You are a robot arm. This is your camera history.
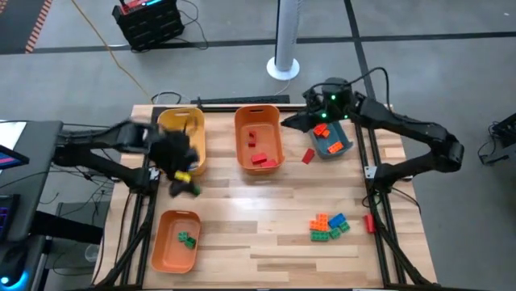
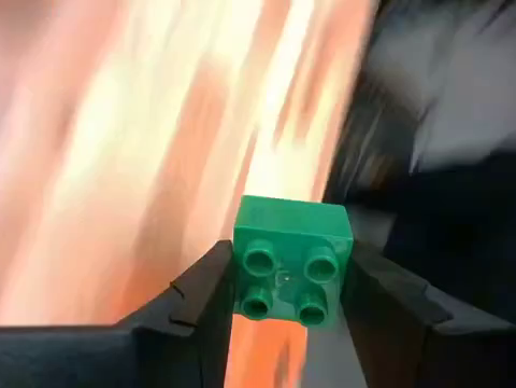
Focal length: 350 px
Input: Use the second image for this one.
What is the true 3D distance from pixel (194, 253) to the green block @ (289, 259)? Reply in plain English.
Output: The distance from pixel (194, 253) to the green block @ (289, 259) is 298 millimeters.
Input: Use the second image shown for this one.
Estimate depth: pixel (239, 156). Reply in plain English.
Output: The distance between the lens and pixel (239, 156) is 417 millimeters.
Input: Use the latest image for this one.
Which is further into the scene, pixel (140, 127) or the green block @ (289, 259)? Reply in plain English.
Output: Checking pixel (140, 127) against the green block @ (289, 259), the farther from the camera turns out to be pixel (140, 127).
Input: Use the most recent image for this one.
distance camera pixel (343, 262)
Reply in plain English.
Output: Measured from the camera, pixel (343, 262) is 95 millimeters away.
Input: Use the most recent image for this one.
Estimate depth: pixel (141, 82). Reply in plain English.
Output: Pixel (141, 82) sits 346 millimeters from the camera.
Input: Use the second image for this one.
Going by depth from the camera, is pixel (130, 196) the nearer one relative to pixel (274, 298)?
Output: No.
